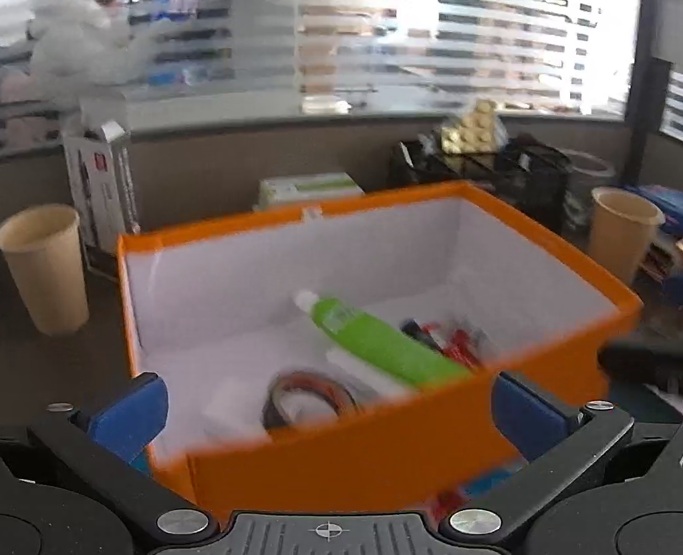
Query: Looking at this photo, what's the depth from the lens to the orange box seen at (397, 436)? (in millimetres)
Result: ~211 millimeters.
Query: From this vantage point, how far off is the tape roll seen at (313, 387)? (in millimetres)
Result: ~308 millimeters.
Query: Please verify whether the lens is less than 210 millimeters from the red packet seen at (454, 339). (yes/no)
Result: No.
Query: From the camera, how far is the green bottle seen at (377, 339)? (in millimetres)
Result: ~339 millimeters.
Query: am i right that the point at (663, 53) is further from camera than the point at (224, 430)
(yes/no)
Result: Yes.
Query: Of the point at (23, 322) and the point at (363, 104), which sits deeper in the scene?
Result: The point at (363, 104).
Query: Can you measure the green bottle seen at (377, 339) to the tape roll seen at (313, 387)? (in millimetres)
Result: ~59 millimeters.
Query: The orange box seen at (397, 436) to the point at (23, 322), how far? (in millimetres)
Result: ~359 millimeters.
